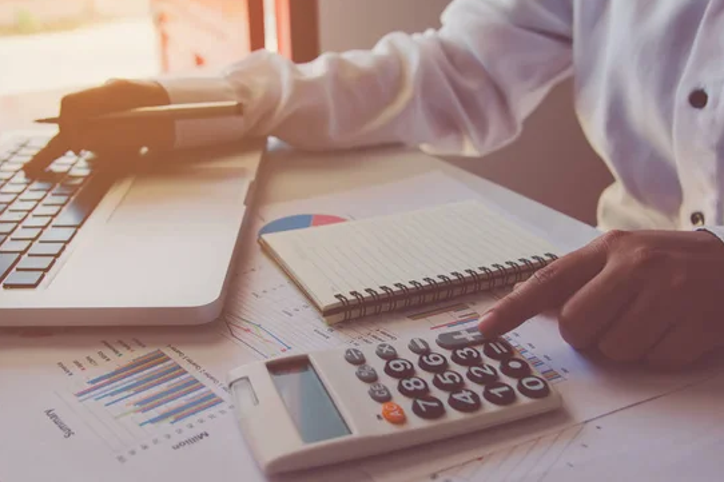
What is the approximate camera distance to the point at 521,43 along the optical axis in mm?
762

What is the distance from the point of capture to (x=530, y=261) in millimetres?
446

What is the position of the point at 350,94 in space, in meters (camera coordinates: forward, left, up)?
(0.72, 0.01, 0.16)

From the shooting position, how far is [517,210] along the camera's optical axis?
1.90 ft

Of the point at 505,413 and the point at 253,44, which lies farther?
the point at 253,44

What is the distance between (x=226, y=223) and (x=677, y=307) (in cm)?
31

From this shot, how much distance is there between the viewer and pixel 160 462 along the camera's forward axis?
29cm

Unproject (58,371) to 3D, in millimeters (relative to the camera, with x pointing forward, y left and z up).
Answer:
(357, 165, -71)

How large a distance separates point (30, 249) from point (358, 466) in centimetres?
28

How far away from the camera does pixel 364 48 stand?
4.56ft

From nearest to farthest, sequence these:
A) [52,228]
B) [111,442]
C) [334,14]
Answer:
1. [111,442]
2. [52,228]
3. [334,14]

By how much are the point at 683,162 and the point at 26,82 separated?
346cm

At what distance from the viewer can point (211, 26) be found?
249cm

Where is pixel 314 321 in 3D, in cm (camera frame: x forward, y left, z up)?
(40, 3, -5)

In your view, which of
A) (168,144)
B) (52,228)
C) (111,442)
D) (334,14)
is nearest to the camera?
(111,442)

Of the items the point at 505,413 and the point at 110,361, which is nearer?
the point at 505,413

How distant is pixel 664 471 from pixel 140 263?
325 mm

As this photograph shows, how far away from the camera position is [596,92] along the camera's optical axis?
725 mm

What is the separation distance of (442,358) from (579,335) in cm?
9

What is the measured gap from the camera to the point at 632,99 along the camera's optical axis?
66cm

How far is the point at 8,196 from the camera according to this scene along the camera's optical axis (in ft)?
1.73

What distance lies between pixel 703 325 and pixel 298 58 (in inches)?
47.8
